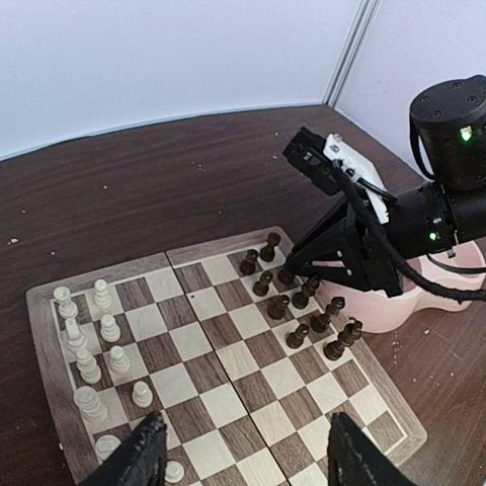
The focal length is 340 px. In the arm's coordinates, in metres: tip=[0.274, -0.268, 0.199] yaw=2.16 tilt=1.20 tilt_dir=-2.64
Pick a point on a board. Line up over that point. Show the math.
Board: at (246, 402)
Spot straight below the gripper: (196, 479)
Offset right in the image ≈ 0.036 m
Offset up in the image ≈ 0.066 m
Image right, in the arm's axes = (cos(yaw), sin(yaw)) = (cos(2.16), sin(2.16)) = (-0.556, 0.831)
Image up, in the arm's axes = (-sin(yaw), cos(yaw)) = (-0.831, -0.556)
Move = offset right · image right + offset up · image up = 0.036 · (-0.556, 0.831) + 0.066 · (-0.831, -0.556) = (-0.075, -0.007) m
New position = tip + move = (0.274, -0.268) + (-0.075, -0.007) = (0.199, -0.275) m
Distance to move = √((-0.075)² + (-0.007)²) = 0.075 m
Lined up already (within 0.02 m)? 0.075 ≥ 0.02, so no
